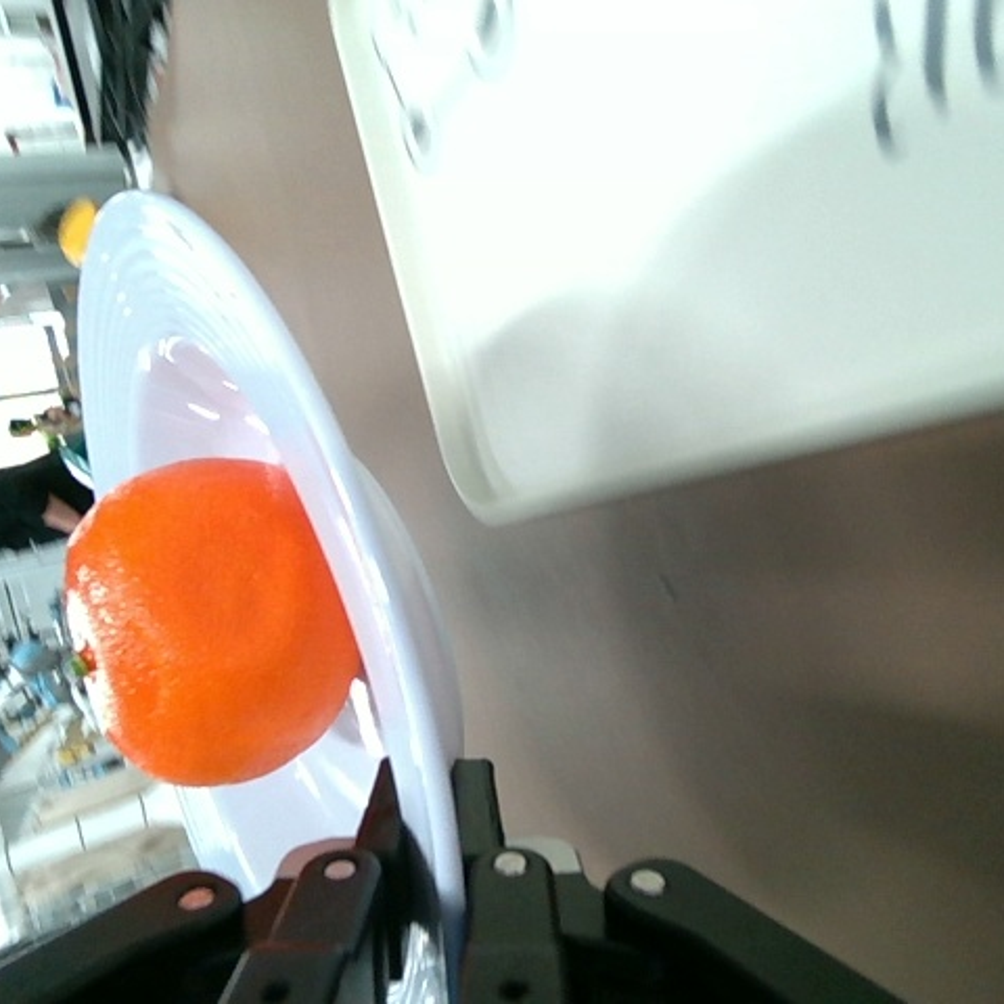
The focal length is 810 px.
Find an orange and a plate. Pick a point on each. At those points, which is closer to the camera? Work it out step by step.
Orange: at (208, 622), depth: about 15.6 cm
Plate: at (193, 371), depth: about 19.7 cm
Compare the depths: 15.6 < 19.7
Closer to the camera: orange
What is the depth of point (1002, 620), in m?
0.171
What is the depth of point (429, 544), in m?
0.451
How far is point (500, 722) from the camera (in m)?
0.421
